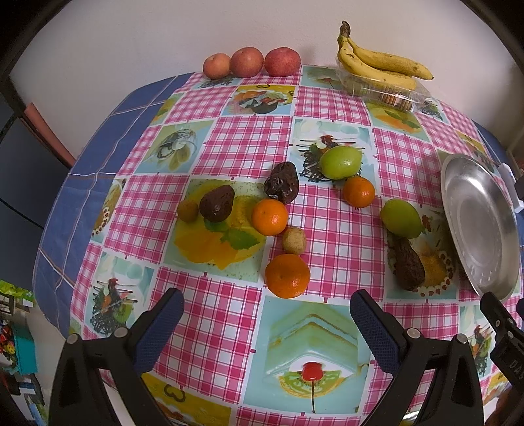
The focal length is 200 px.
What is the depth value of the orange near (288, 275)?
16.5 cm
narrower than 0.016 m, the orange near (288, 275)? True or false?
false
